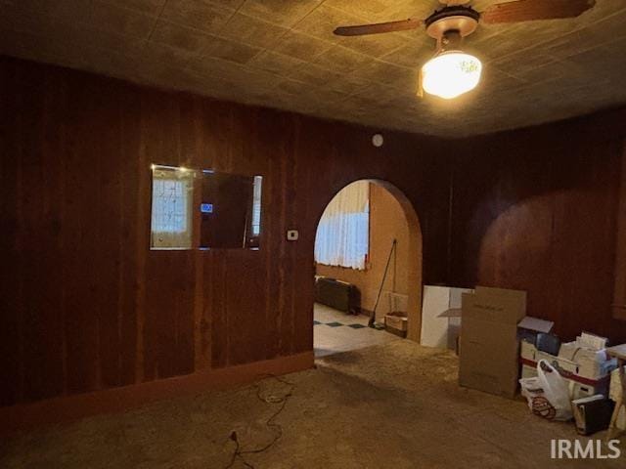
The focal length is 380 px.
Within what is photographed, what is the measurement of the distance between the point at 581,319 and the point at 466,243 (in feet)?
4.59

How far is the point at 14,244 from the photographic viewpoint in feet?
8.15

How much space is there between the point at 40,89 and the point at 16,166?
1.77ft

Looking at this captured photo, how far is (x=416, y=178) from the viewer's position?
4.37 metres

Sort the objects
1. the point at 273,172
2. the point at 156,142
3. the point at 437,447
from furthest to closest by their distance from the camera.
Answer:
the point at 273,172 → the point at 156,142 → the point at 437,447

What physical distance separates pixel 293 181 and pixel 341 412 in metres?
2.01

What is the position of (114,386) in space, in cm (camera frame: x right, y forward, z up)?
(-147, 281, -113)

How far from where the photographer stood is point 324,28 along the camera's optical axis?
199cm

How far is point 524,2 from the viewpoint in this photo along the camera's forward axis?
138 centimetres

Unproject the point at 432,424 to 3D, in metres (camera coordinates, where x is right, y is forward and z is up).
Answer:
(0.84, 2.67, -1.34)

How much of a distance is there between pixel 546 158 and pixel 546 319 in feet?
5.15

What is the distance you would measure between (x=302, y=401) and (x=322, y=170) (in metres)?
2.08

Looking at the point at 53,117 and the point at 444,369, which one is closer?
the point at 53,117

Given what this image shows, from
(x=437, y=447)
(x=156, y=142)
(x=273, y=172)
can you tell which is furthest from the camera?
(x=273, y=172)

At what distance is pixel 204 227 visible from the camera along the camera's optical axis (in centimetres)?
317

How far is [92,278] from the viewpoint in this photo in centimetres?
272

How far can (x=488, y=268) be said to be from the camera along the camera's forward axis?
426cm

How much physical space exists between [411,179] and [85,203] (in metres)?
3.22

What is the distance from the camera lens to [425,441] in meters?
2.46

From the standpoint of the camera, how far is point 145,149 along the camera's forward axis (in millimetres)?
2883

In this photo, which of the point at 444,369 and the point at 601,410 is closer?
the point at 601,410

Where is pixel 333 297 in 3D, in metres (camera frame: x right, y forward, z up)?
(0.33, 6.18, -1.03)

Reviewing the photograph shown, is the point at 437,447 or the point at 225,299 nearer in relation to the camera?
the point at 437,447
